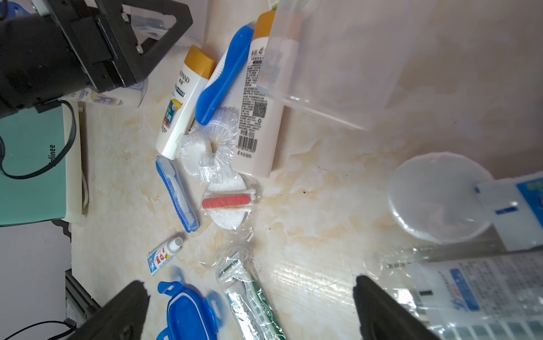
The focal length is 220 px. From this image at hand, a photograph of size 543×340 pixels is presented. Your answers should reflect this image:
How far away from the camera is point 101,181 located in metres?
0.417

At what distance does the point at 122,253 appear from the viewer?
1.207 feet

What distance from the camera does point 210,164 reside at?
218 millimetres

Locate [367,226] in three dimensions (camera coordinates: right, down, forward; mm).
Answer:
(63, 35, 155)

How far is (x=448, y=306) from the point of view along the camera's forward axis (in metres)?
0.122

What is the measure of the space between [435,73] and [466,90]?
0.056 feet

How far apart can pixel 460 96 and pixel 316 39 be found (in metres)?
0.098

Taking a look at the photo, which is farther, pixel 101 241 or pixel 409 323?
pixel 101 241

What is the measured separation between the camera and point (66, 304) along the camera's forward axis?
58.3 centimetres

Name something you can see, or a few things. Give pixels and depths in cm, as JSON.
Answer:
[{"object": "wrapped razor", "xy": [250, 313], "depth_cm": 20.0}]

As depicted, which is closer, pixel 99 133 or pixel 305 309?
pixel 305 309

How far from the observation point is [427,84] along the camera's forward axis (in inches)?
5.35

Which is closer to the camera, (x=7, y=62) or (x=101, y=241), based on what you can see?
(x=7, y=62)

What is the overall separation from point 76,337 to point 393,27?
202mm

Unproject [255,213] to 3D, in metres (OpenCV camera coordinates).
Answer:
(-0.016, 0.037, 0.206)

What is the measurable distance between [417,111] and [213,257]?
0.719ft

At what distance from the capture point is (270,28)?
16.9 centimetres

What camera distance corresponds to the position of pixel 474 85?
12.6cm
